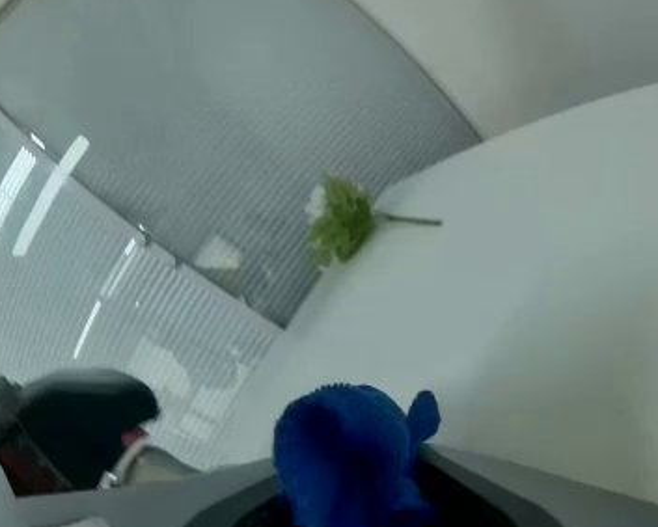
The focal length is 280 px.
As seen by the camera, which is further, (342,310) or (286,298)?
(286,298)

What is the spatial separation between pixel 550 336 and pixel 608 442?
0.200 feet

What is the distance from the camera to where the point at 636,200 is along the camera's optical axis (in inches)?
4.13

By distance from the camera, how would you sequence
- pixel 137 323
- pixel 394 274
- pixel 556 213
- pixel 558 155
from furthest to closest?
pixel 137 323
pixel 394 274
pixel 558 155
pixel 556 213

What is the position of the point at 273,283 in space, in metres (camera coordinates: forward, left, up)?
(0.847, 0.167, -0.059)

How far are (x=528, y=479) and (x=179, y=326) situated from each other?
87.2cm

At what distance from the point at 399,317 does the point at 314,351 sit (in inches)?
6.67

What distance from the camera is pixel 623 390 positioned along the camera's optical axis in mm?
66

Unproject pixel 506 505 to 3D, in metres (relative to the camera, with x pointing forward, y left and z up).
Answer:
(0.044, -0.041, -0.059)

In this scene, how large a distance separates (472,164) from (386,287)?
0.197 meters

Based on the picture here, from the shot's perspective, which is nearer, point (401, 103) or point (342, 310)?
point (342, 310)

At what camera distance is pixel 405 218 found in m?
0.357

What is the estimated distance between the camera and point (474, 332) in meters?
0.160

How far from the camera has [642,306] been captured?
0.077 meters

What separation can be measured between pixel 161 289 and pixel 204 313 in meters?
0.138

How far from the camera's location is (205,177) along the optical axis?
0.806 meters

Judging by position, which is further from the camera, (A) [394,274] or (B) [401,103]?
(B) [401,103]

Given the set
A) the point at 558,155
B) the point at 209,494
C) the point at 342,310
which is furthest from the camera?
the point at 342,310

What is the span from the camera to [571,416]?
3.10 inches

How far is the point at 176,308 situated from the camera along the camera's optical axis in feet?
2.523

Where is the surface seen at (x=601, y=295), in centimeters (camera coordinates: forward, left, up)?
(9.8, -13.2, -1.1)

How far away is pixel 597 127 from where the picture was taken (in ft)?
0.545

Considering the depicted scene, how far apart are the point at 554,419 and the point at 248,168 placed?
0.891 m
